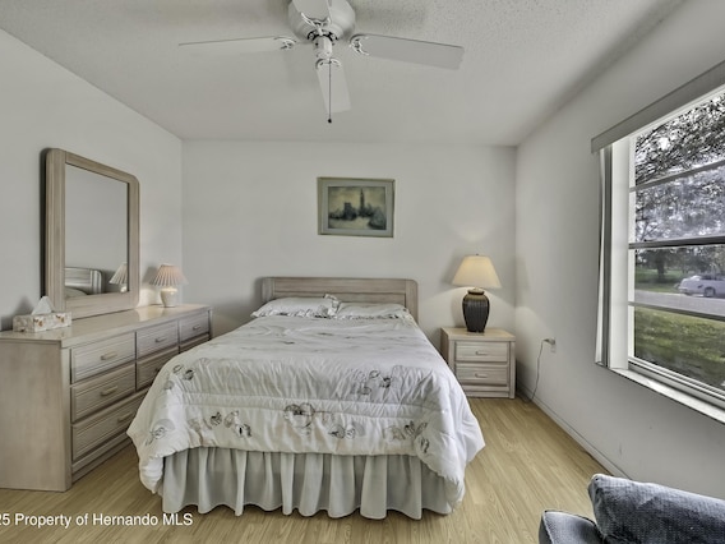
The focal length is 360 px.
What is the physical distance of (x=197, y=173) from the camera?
3880mm

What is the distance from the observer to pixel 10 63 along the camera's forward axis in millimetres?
2165

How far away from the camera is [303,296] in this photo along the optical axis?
371 cm

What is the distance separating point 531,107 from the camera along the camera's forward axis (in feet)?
9.31

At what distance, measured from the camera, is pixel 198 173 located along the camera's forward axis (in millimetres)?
3879

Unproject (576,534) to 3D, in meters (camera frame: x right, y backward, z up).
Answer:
(0.46, -0.76, -0.57)

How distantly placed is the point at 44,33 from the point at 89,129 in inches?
27.7

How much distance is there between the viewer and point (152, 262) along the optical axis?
11.4 ft

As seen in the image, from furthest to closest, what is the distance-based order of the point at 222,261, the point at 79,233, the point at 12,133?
the point at 222,261 → the point at 79,233 → the point at 12,133

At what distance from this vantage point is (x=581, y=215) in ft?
8.18

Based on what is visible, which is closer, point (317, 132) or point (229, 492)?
point (229, 492)

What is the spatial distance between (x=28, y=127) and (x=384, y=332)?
2.61 metres

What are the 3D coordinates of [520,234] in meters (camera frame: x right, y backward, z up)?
(1.62, -3.65, 0.39)

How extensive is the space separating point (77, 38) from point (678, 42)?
323 centimetres

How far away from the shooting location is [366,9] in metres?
1.82

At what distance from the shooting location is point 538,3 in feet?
5.66

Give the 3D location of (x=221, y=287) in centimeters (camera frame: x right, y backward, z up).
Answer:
(-150, -388, -17)

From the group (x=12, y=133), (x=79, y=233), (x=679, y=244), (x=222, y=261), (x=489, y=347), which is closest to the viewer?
(x=679, y=244)

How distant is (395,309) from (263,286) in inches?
55.5

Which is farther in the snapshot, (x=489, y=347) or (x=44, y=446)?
(x=489, y=347)

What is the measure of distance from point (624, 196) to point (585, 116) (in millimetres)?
698

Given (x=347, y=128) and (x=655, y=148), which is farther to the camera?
(x=347, y=128)

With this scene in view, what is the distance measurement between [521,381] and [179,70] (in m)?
3.84
